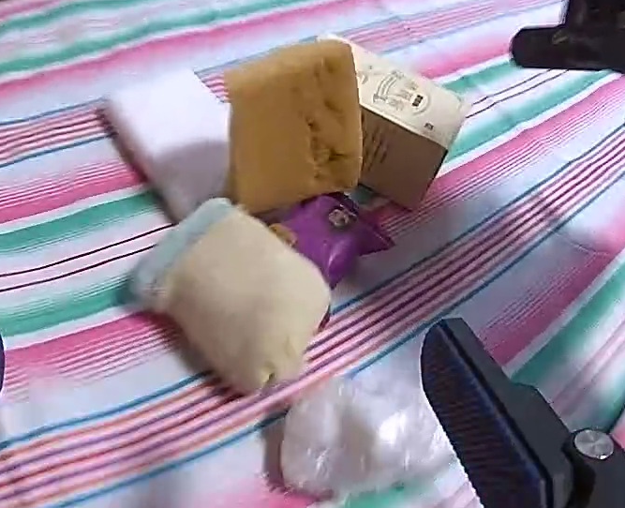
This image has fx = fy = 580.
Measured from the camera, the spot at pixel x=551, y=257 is 31.9 cm away.
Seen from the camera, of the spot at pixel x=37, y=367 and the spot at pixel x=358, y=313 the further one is the spot at pixel x=358, y=313.
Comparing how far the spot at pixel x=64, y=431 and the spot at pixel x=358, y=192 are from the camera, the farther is the spot at pixel x=358, y=192.
